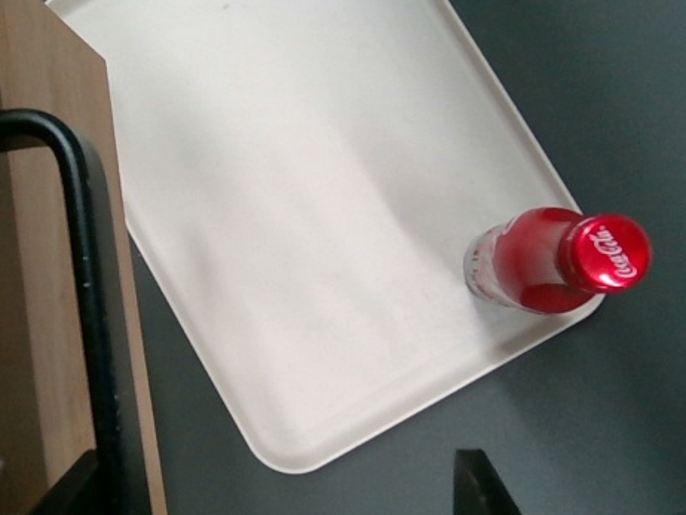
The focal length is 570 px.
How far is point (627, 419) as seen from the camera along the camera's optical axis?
38.7 cm

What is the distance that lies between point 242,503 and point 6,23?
1.100ft

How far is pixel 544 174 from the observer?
39.1cm

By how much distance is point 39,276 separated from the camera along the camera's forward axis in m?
0.168

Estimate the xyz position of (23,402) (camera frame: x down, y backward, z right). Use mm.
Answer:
(39, -148, -86)

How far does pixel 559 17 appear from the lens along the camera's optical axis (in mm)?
396

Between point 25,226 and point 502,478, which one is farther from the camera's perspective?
point 502,478

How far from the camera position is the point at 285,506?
39.5cm

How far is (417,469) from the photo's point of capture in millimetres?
392

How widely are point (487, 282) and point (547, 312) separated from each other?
46mm

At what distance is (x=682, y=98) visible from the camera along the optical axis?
39.1 cm

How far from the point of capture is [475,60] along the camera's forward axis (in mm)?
395

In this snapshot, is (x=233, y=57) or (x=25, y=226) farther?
(x=233, y=57)

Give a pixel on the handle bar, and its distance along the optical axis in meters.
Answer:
[94,293], 0.129 meters

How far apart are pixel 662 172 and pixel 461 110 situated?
0.140 metres

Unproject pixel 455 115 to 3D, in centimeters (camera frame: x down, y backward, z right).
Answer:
(-9.8, -39.8, 7.7)

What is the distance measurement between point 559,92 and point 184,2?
271 mm
